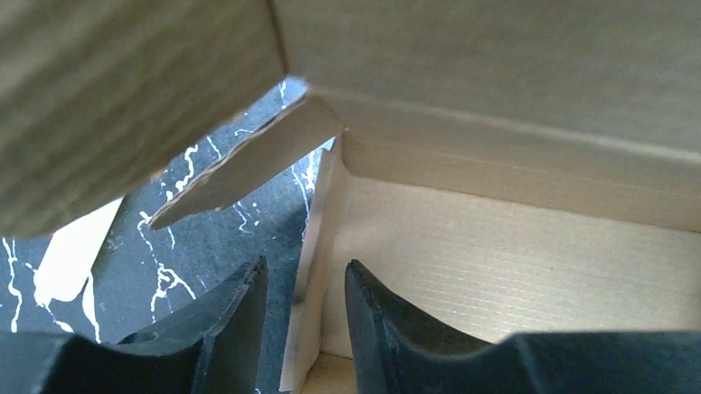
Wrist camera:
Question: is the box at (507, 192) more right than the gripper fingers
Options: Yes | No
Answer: Yes

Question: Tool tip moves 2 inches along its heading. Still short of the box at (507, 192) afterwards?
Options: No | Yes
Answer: No

